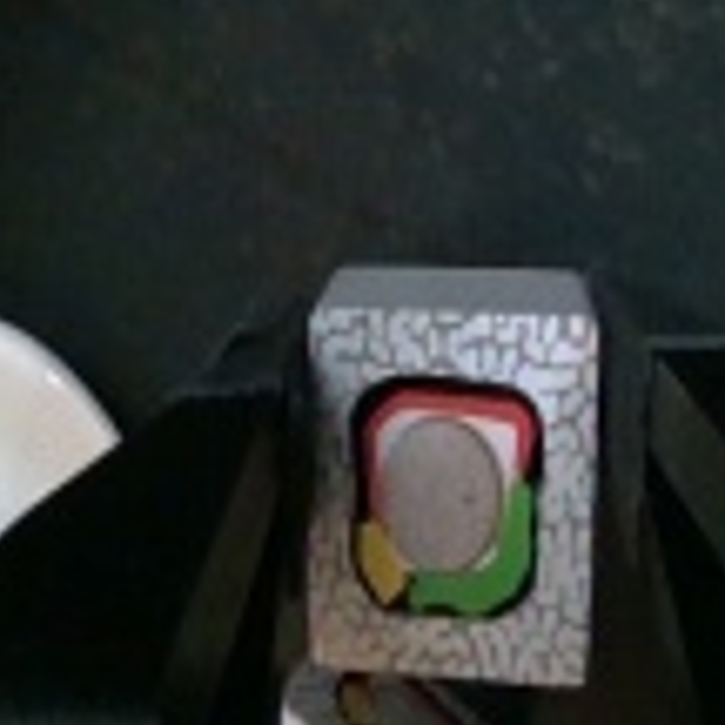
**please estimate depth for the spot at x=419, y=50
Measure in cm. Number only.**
18.2

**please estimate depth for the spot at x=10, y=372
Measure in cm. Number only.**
20.8

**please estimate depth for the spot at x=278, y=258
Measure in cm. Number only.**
19.5

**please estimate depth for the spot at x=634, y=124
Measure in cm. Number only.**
17.1

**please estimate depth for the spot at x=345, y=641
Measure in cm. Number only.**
13.2

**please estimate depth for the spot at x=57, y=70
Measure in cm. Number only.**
20.8

